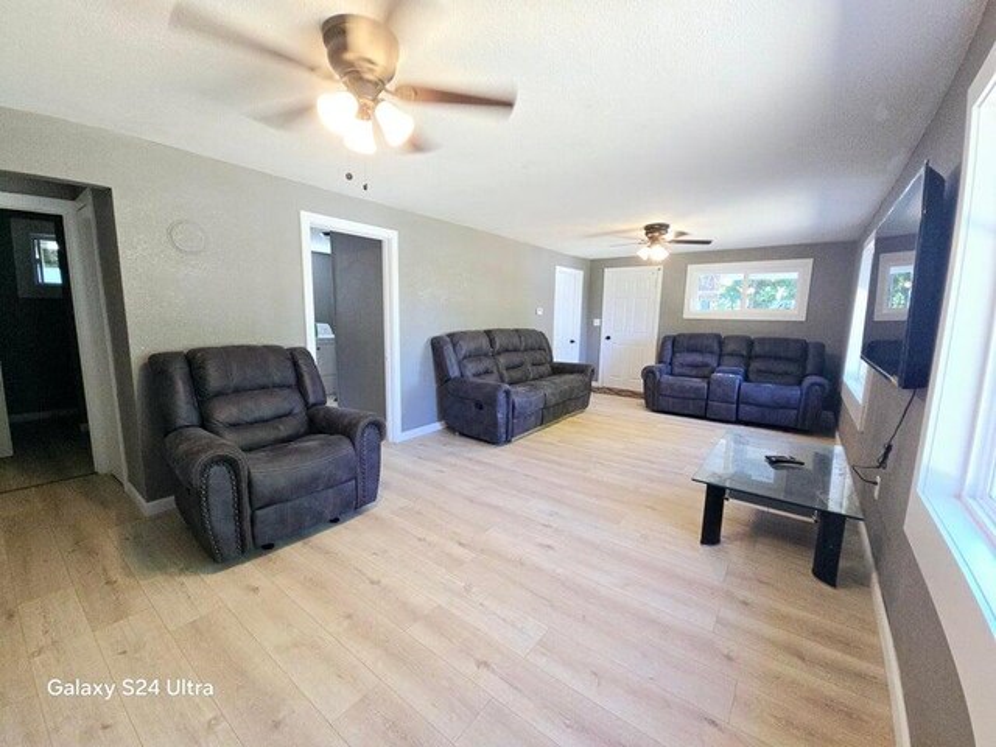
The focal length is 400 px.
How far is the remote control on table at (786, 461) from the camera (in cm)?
257.6
